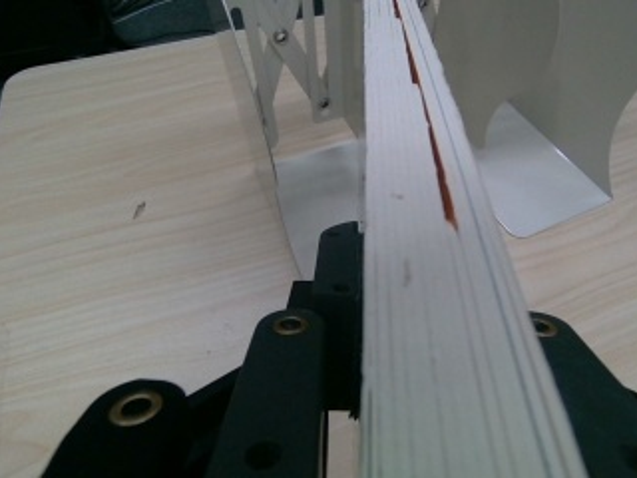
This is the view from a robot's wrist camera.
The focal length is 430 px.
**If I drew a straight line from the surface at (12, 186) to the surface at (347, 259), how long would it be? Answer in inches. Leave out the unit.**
13.0

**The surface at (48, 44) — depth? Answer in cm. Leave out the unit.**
114.5

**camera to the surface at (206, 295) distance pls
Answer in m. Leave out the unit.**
0.268

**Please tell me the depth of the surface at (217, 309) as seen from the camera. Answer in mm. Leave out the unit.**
262

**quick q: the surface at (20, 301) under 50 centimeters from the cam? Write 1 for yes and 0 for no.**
1

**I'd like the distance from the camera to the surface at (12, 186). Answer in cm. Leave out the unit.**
33.6

